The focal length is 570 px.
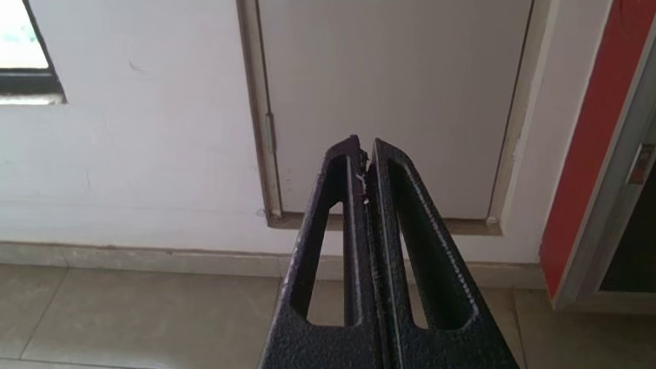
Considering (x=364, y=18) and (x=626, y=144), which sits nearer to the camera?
(x=626, y=144)

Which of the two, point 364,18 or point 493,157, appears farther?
point 493,157

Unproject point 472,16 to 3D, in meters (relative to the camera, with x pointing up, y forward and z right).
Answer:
(0.311, 1.038, 0.263)

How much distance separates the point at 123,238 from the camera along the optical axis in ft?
4.875

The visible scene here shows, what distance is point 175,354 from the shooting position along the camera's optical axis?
135.2 cm

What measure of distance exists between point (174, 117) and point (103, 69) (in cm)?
17.1

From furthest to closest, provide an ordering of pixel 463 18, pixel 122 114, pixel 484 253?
1. pixel 484 253
2. pixel 122 114
3. pixel 463 18

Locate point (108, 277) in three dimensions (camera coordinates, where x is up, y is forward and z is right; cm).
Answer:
(-25.1, 152.5, -60.1)

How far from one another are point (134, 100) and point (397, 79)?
21.76 inches

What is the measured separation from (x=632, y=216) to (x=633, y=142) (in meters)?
0.178

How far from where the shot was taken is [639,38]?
0.864 m

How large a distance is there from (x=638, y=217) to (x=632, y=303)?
251mm

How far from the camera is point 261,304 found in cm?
144.5

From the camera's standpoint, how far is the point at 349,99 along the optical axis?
117.8 centimetres

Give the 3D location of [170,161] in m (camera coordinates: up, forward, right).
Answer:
(0.056, 1.288, -0.362)

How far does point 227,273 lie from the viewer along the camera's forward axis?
151.7 cm

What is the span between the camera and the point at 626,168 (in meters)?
0.968

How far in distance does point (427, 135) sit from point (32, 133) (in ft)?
2.918

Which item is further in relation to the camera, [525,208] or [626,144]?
[525,208]

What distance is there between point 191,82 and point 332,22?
31.2 cm

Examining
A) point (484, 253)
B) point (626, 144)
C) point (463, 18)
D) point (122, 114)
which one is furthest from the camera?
point (484, 253)

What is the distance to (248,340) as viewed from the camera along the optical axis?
137.2 centimetres

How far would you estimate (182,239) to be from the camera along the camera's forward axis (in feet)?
4.805
